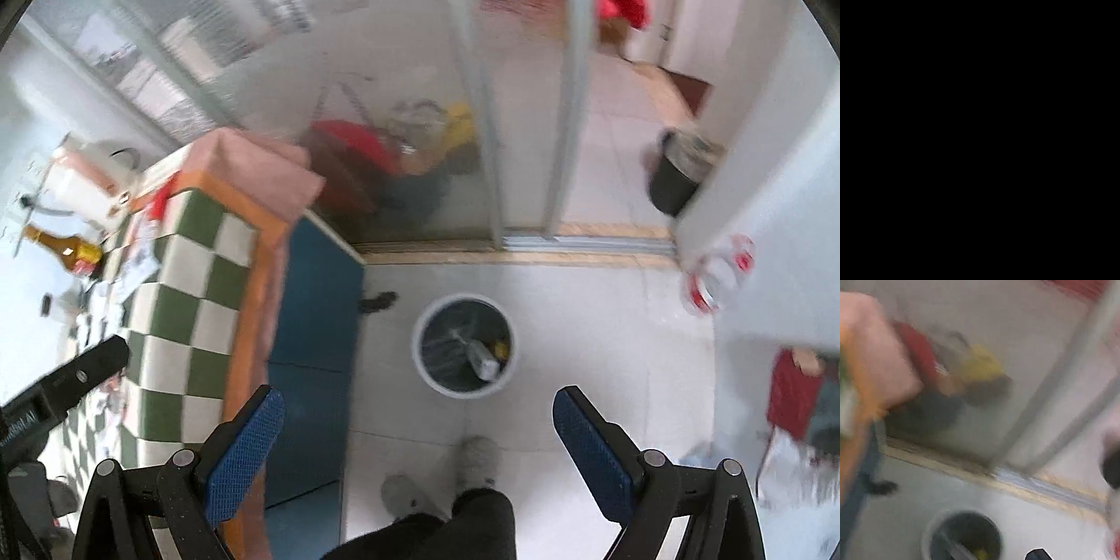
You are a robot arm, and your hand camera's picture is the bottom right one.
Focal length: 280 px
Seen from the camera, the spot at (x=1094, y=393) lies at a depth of 0.69 metres.
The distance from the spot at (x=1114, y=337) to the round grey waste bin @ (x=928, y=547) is 0.71 metres.
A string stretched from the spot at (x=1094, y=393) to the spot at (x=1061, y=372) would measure 0.15 metres.
